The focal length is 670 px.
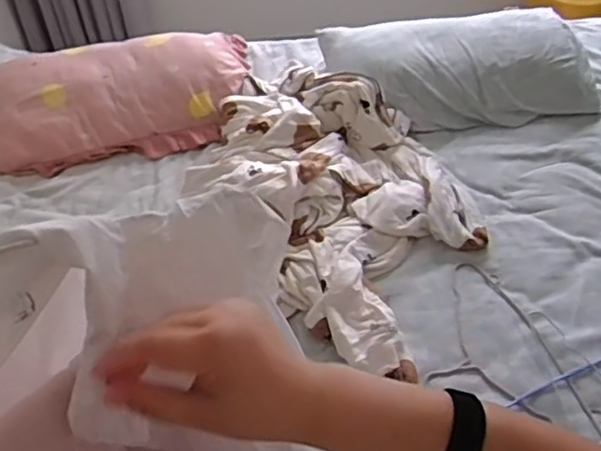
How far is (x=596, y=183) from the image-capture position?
4.987ft

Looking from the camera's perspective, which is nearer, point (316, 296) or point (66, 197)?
point (316, 296)

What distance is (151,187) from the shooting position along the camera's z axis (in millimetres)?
1527

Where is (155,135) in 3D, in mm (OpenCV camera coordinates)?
(-365, -225, 1674)

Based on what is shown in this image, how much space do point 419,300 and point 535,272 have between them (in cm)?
24.9

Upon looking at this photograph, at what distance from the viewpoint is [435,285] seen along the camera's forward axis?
51.97 inches

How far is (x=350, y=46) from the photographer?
1.756m

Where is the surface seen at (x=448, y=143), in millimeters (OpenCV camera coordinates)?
(360, -200, 1633)

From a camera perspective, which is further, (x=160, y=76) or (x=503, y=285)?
(x=160, y=76)

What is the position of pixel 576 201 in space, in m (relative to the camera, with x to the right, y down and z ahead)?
(0.606, -0.052, 1.481)

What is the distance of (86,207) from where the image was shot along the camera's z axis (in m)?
1.557

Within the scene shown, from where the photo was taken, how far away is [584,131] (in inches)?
65.18

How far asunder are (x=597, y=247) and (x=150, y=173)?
100.5cm

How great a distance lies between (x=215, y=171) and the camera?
1392 mm

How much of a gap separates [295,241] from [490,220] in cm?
43.0

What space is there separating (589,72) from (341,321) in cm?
106.1

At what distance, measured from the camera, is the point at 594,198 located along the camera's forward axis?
1.489 meters

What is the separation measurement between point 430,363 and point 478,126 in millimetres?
727

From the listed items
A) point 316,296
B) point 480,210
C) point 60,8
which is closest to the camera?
point 316,296

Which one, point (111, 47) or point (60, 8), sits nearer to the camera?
point (111, 47)

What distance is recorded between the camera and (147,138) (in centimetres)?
166.6

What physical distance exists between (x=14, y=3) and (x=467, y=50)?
6.032 feet

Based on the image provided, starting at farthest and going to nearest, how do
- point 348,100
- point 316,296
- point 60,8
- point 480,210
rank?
point 60,8 > point 348,100 > point 480,210 > point 316,296
